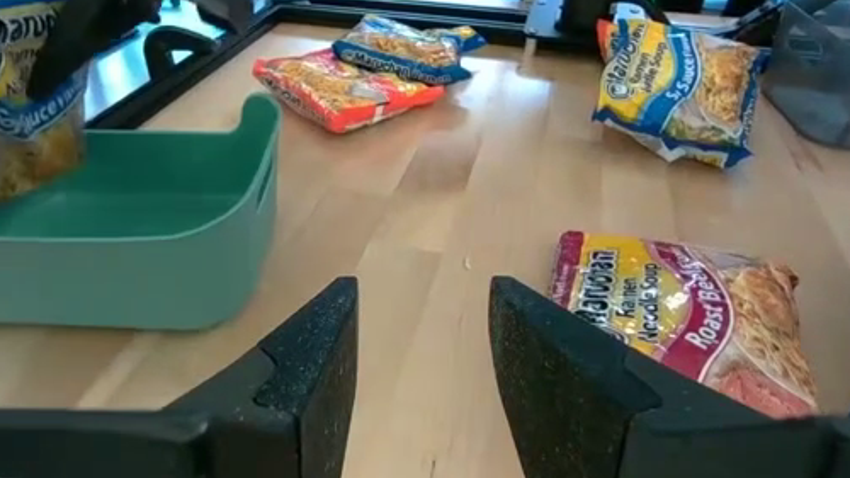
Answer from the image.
Suppose the teal tray seen at (130, 247) gets flicked horizontally so it leaves the picture as soon as possible. Does it go left or right?

left

Is the teal tray seen at (130, 247) more or less of a hazard to an arm working on the left side of the view than to one on the right?

more

